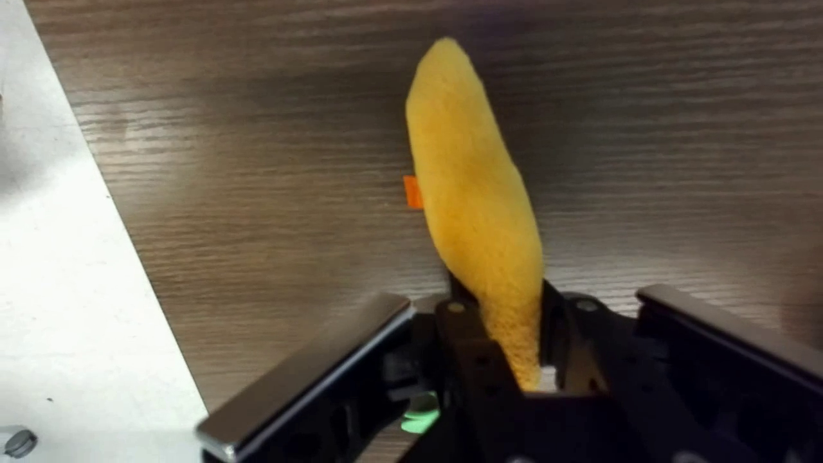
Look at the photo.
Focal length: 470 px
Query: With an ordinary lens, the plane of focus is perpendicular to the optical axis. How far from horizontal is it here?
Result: about 32°
